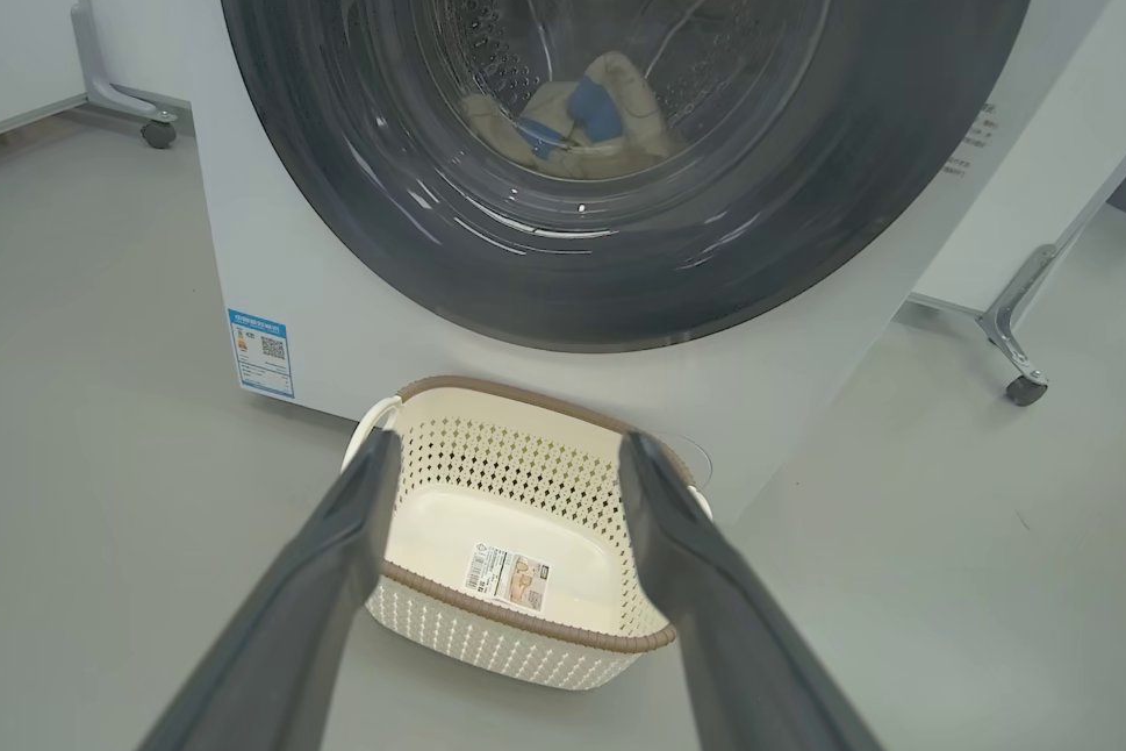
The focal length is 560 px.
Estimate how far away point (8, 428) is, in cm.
57.8
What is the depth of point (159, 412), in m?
0.629
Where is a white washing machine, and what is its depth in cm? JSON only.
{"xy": [573, 241], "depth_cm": 43.1}
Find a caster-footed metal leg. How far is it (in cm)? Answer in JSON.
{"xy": [997, 322], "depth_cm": 104.3}
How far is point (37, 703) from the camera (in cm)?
40.2
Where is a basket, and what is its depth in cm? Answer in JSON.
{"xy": [495, 615], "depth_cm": 37.4}
